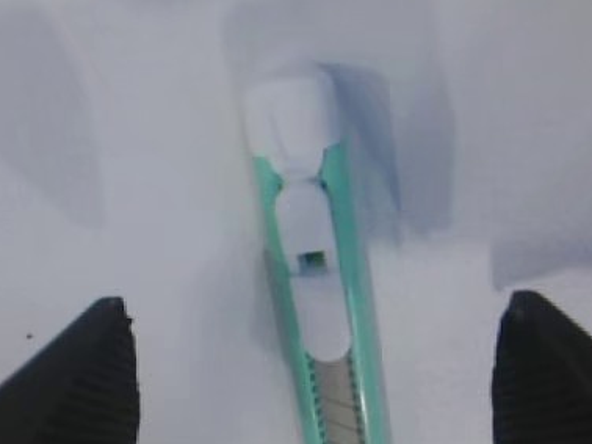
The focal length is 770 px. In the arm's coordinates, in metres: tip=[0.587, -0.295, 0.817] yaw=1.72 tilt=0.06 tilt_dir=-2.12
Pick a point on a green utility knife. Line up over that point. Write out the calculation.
Green utility knife: pixel (320, 283)
Going straight down, the gripper lands at: (311, 284)
Error right in the picture ≈ 0.001 m
Error up in the picture ≈ 0.000 m
Picture right, in the arm's axes = (cos(yaw), sin(yaw)) = (cos(1.72), sin(1.72)) = (-0.149, 0.989)
Picture up, in the arm's axes = (-sin(yaw), cos(yaw)) = (-0.989, -0.149)
Move = error right × picture right + error up × picture up = 0.001 × (-0.149, 0.989) + 0.000 × (-0.989, -0.149) = (0.000, 0.001) m
Goal = tip + move = (0.587, -0.295) + (0.000, 0.001) = (0.587, -0.294) m
Length of the move = √(0.000² + 0.001²) = 0.001 m
Lined up before moving (within 0.02 m)? 0.001 < 0.02, so yes
